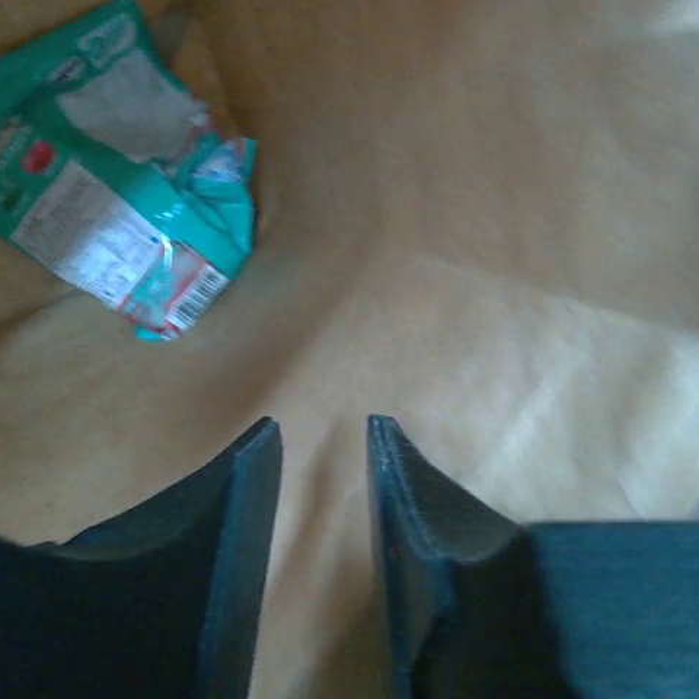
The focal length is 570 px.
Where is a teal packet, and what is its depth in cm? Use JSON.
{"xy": [77, 149], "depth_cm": 27.5}
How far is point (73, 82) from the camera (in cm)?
27.5
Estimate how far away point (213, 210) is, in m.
0.298
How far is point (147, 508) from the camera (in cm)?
8.6
